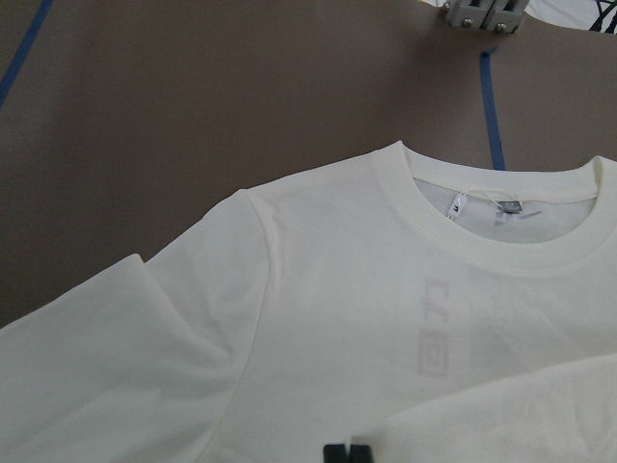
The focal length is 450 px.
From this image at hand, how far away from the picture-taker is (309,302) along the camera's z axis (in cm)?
29.2

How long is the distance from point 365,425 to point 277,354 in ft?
0.22

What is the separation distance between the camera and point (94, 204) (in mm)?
312

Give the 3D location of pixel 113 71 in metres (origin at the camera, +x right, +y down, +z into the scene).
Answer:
(-0.162, -0.130, 0.367)

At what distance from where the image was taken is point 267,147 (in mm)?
347

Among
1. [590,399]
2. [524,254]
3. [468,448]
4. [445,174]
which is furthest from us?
[445,174]

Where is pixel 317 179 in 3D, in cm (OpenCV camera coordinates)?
(0.6, -3.8, 33.7)

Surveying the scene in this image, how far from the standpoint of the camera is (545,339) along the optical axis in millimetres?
296

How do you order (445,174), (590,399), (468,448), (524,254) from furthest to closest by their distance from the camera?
(445,174), (524,254), (590,399), (468,448)

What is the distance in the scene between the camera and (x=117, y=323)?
276 millimetres

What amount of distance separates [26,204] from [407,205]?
27.0 cm

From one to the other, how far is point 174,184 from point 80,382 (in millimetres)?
143

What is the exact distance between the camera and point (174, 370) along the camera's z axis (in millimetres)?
266

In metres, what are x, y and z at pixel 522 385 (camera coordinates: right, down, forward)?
(0.133, 0.097, 0.279)

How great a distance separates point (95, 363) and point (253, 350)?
9.3 centimetres

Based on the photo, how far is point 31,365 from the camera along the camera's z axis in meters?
0.26

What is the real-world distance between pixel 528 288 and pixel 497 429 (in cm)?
9.9

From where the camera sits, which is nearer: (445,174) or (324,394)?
(324,394)

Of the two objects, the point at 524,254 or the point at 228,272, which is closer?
the point at 228,272

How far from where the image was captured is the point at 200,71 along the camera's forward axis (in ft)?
1.23

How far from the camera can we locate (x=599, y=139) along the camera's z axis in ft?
1.26

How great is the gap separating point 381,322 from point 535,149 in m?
0.21

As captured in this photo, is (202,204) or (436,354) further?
(202,204)
